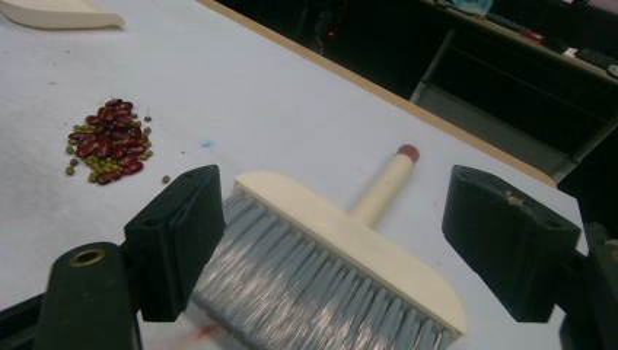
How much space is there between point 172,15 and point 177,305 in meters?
0.494

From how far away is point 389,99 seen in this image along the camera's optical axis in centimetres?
50.3

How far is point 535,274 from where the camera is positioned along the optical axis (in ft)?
0.223

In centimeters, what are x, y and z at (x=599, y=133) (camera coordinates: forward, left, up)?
(133.1, -123.3, 17.5)

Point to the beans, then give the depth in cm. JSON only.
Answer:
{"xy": [110, 143], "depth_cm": 22.1}

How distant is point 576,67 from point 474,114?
648 mm

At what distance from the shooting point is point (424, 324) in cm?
17.3

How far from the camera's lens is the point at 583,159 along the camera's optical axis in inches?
56.02

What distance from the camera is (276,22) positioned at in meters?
1.638

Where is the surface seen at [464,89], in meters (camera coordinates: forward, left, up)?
(1.538, -0.760, 0.415)

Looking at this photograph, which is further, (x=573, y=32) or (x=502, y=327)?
(x=573, y=32)

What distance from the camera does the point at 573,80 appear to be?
36.80 inches

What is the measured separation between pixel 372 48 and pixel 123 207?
1.873 meters

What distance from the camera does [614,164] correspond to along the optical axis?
1388 mm

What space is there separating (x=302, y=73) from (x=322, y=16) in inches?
65.57

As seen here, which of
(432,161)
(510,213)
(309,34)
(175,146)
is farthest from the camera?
(309,34)

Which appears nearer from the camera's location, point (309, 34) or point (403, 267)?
point (403, 267)

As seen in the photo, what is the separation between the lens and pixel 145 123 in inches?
10.06
